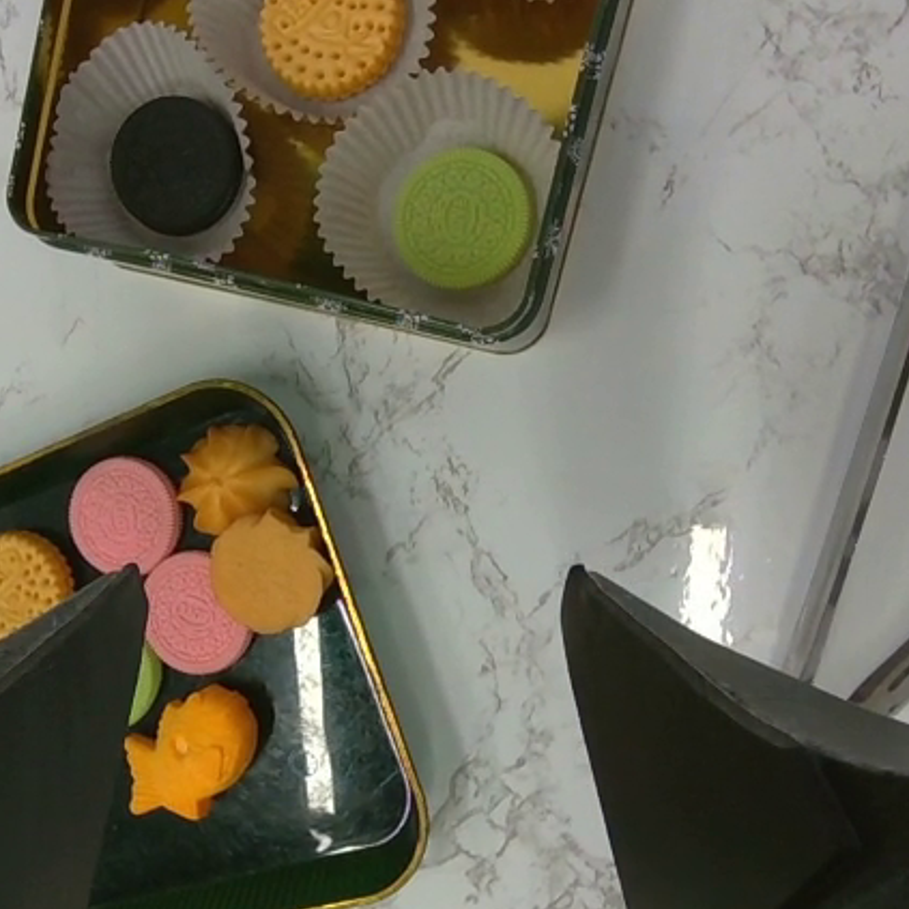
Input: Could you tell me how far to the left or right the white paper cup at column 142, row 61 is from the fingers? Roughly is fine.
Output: 0.07 m to the left
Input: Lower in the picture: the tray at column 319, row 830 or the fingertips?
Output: the tray at column 319, row 830
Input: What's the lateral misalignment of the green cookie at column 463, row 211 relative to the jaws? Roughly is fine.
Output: 0.03 m to the right
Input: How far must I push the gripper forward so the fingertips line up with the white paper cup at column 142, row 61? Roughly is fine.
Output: approximately 0.21 m
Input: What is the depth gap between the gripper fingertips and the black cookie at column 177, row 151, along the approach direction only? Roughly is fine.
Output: approximately 0.19 m
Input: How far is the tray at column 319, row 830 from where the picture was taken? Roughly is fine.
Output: approximately 0.30 m
